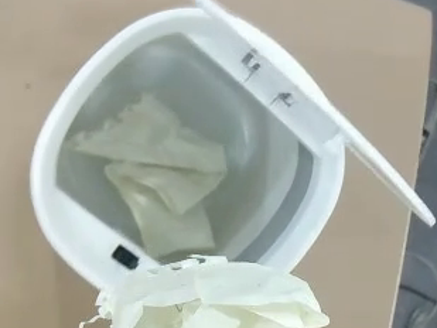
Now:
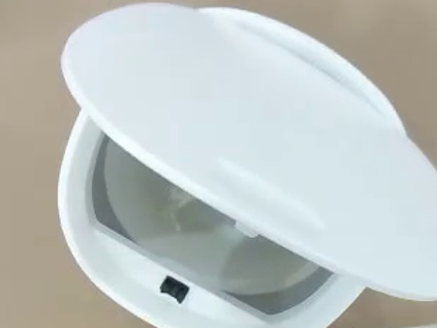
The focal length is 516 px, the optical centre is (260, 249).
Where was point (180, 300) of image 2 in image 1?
[130, 268]
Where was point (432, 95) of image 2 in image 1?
hidden
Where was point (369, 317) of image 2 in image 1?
hidden
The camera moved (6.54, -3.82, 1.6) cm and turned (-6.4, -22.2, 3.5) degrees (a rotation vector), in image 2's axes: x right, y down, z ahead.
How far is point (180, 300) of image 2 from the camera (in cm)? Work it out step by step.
Match in image 1: (130, 268)
Lens distortion: small
With the camera's turn undone = (130, 268) rotated by (6.4, 22.2, -3.5) degrees = (333, 211)
Parallax in x = 333 − 180 = 153 px
Pixels from centre = 333 − 260 = 73 px
Depth = (focal length × move right − pixels from centre × move ahead) / parallax = (516 × 6.54 − 73 × 1.6) / 153 = (3374.64 − 116.8) / 153 = 3257.84 / 153 = 21.3 cm
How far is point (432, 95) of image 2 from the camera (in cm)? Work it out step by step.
Match in image 1: hidden, so can't triangulate
Depth ≈ 30.5 cm
